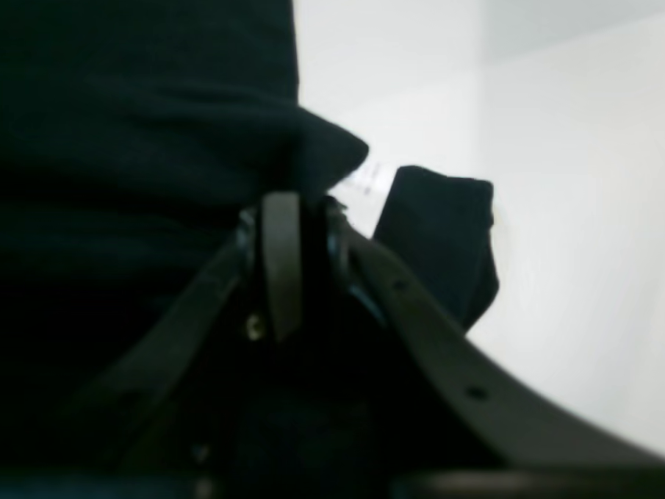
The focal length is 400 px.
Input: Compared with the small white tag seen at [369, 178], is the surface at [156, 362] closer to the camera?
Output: Yes
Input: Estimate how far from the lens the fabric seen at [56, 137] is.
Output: 12.5cm, roughly.
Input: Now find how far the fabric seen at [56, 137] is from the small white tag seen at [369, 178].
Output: Around 11.1cm.
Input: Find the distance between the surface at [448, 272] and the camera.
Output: Roughly 15.0cm.
